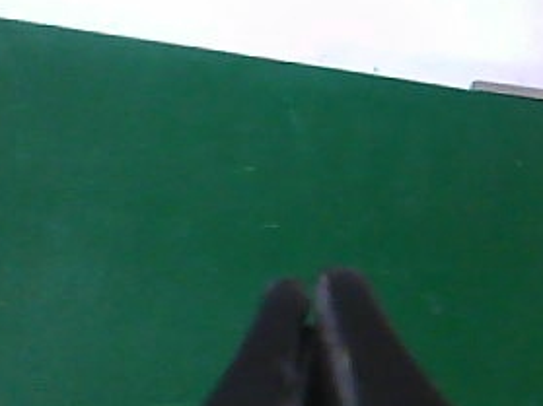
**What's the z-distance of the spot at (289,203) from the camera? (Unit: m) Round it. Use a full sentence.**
Measured from the camera, the spot at (289,203) is 0.32 m away.

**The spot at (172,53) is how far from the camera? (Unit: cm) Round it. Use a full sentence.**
The camera is separated from the spot at (172,53) by 35 cm.

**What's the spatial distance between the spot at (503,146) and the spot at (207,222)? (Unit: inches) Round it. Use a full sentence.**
The segment joining the spot at (503,146) and the spot at (207,222) has a length of 4 in.

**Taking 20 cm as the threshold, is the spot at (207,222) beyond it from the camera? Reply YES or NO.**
YES

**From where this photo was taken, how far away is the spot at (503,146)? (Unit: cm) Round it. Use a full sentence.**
The distance between the lens and the spot at (503,146) is 34 cm.

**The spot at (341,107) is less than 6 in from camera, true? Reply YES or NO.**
NO

